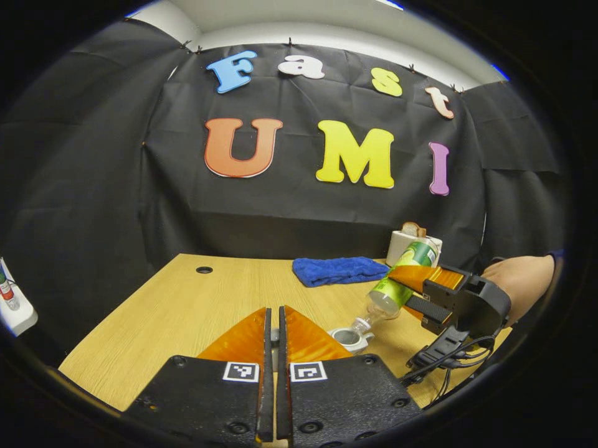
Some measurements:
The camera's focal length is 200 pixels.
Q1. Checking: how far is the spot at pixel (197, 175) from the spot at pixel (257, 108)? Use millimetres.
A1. I get 417 mm.

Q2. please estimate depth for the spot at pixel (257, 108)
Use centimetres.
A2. Somewhere near 70.8 cm.

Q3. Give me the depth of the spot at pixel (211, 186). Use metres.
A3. Looks like 0.683 m.

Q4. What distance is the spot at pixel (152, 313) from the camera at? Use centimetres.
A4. Its depth is about 28.3 cm.

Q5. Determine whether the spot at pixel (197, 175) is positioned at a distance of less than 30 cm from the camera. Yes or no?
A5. no

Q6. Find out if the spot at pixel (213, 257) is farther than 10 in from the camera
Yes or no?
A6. yes

